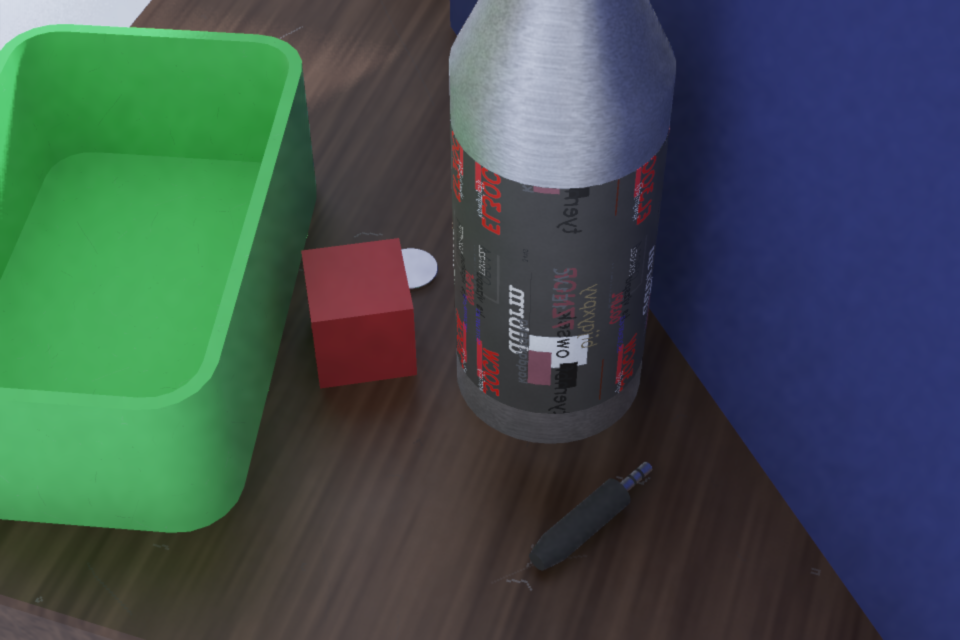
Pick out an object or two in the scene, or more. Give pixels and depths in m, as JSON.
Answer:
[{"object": "block", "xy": [360, 312], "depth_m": 0.460}]

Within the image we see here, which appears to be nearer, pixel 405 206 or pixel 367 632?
pixel 367 632

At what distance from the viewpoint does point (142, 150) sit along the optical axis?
552mm

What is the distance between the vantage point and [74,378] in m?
0.480

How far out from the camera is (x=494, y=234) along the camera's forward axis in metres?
0.406

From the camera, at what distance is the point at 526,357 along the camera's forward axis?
43.6cm

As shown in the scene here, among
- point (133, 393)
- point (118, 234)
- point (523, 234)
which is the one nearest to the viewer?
point (523, 234)

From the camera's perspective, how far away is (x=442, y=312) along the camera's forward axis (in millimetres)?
503

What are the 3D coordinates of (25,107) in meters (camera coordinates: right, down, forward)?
(-0.161, -0.075, 0.522)

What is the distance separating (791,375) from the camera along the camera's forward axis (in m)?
0.421

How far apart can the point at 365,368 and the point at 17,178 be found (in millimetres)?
148

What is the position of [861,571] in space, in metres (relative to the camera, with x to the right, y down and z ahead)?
(0.108, 0.071, 0.417)

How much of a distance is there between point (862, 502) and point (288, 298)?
0.671ft

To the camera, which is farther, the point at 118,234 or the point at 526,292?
the point at 118,234

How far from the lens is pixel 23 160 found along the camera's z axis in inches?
20.62

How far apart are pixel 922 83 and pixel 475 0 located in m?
0.280

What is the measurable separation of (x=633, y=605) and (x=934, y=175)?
0.529 feet

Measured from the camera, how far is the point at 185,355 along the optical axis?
0.487 metres
